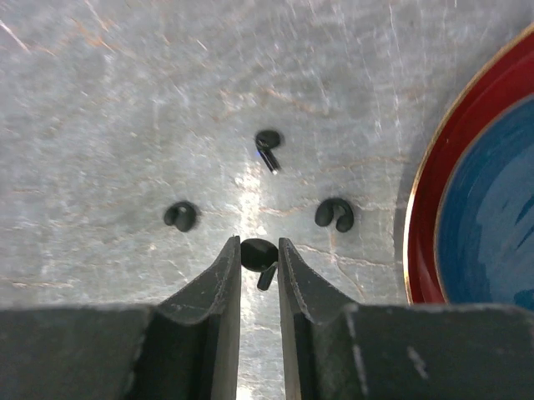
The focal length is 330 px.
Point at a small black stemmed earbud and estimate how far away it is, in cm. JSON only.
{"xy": [268, 139], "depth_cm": 23.1}
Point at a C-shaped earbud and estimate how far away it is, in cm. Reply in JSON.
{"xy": [325, 210], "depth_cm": 22.0}
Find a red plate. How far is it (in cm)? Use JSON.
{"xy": [505, 79], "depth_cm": 17.9}
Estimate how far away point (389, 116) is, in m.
0.216
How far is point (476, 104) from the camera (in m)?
0.183
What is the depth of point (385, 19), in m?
0.212
